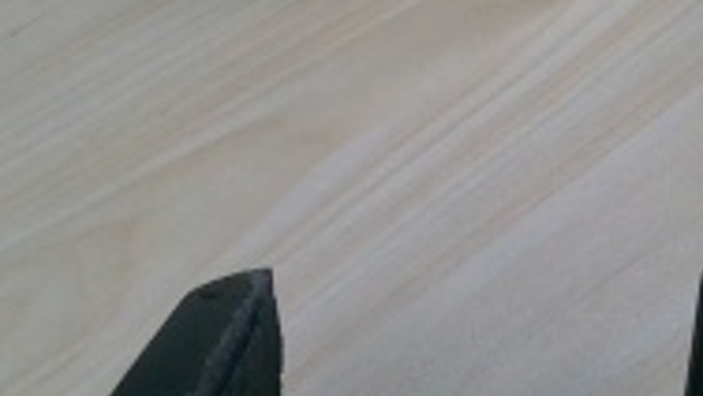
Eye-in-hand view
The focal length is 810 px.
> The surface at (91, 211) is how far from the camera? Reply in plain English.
Approximately 211 millimeters.
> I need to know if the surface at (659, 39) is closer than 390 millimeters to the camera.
Yes
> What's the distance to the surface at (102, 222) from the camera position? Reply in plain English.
Looks like 208 millimeters.
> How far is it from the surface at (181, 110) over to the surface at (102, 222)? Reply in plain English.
Roughly 39 millimeters in a straight line.
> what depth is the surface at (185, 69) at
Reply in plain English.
I'd estimate 237 millimeters.
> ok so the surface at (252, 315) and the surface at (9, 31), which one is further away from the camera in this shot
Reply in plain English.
The surface at (9, 31) is the farther one.
